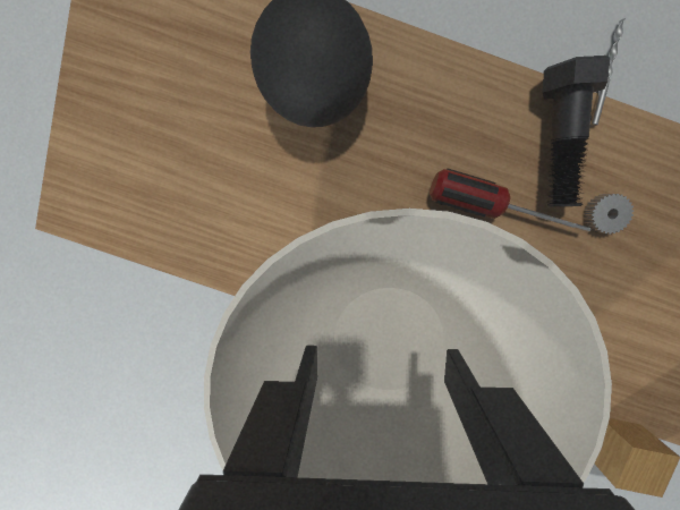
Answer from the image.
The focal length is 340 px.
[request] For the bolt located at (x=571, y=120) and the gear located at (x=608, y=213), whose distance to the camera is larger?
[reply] the gear
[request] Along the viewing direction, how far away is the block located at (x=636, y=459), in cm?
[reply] 21.9 centimetres
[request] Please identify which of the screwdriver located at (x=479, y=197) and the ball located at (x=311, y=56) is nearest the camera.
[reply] the ball
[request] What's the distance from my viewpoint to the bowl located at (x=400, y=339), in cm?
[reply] 24.5 centimetres
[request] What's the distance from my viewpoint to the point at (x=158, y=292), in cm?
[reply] 25.5 centimetres
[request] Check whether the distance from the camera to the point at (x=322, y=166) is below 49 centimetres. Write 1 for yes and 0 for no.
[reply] 1
